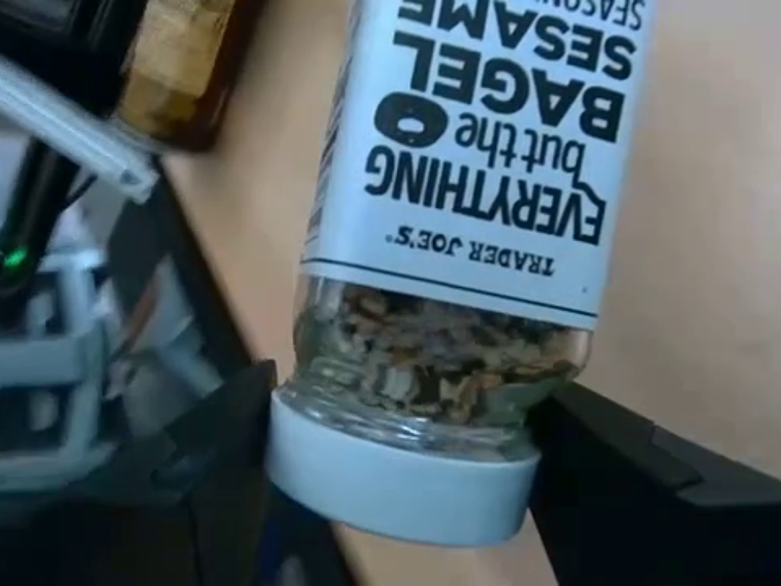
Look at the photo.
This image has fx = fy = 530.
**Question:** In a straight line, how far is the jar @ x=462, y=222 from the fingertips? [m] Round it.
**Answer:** 0.05 m

